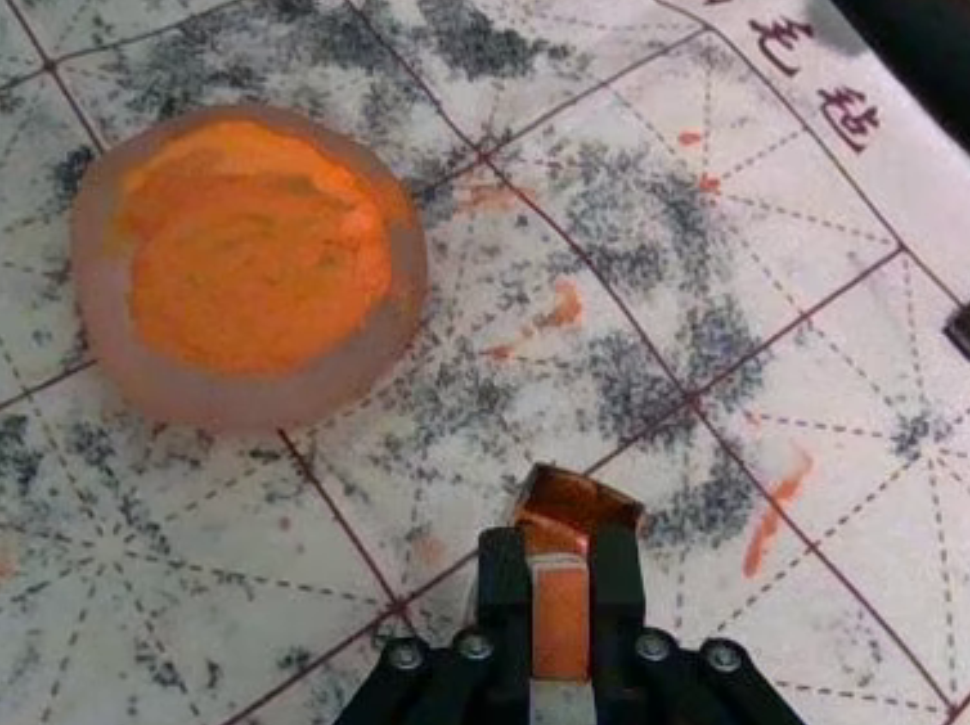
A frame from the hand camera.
Measured side to side, is the orange ink at pixel (243, 219) larger than 6 centimetres?
yes
From the camera, how far is the orange ink at pixel (243, 219)? A rough figure will do. Write numbers in words.
twenty-eight centimetres
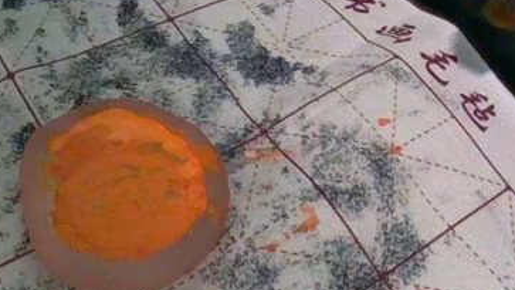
From the camera, how far is the orange ink at pixel (129, 195)? A rough figure will do. Write numbers in words.
twenty-six centimetres
